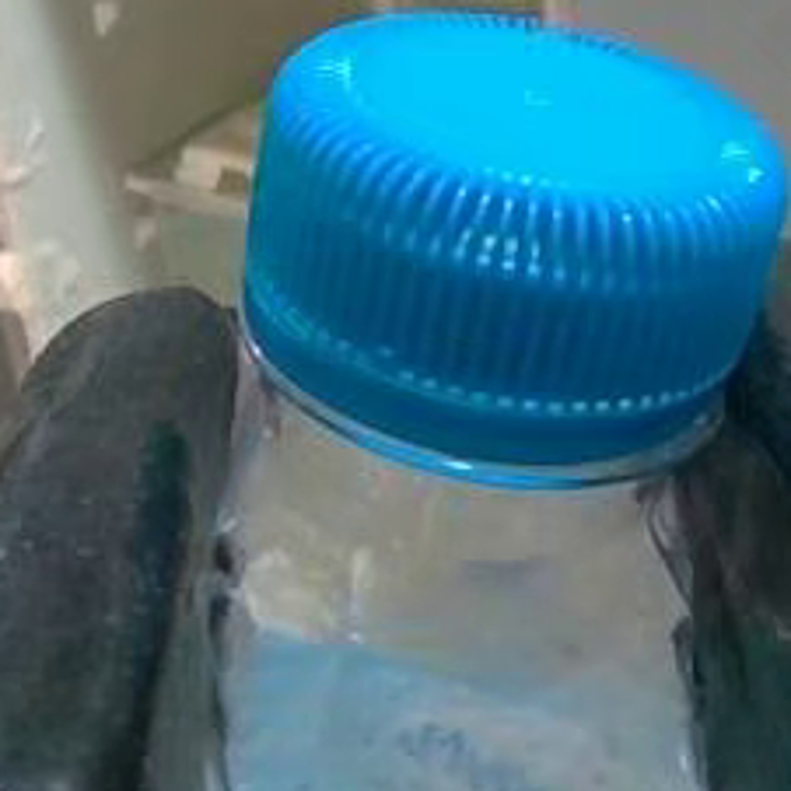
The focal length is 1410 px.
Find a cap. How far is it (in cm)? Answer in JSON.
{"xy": [516, 239], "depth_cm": 6.7}
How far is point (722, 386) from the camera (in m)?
0.08
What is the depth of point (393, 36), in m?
0.08
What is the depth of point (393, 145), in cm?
7.0
